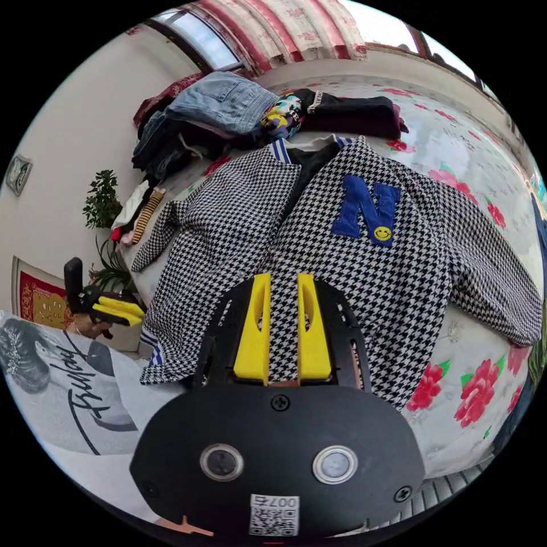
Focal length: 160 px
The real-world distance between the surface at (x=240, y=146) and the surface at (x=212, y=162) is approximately 190 millimetres.
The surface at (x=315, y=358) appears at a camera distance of 64 millimetres.
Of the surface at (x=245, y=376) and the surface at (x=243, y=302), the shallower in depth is the surface at (x=245, y=376).
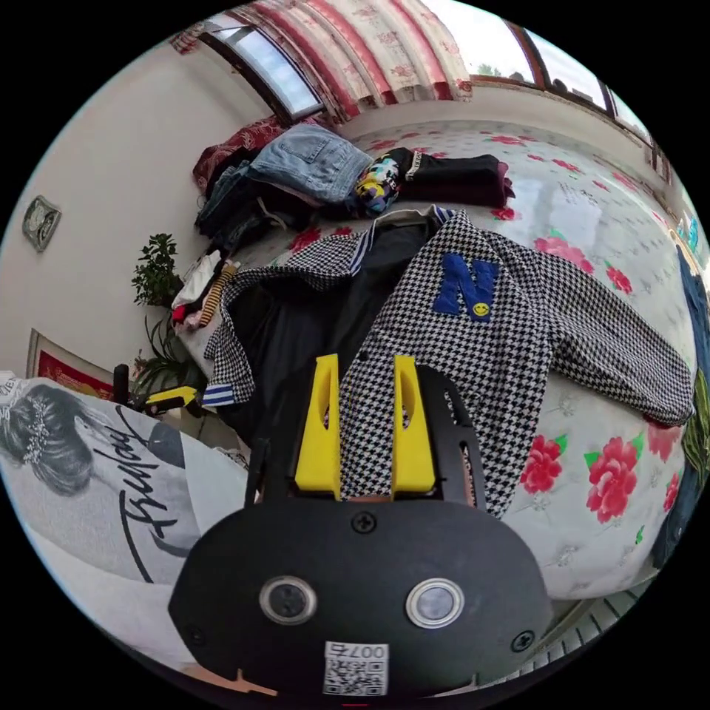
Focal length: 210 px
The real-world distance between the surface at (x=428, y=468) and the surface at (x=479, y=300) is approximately 311 millimetres.
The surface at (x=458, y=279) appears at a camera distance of 313 millimetres.
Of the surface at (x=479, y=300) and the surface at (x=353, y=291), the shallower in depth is the surface at (x=479, y=300).
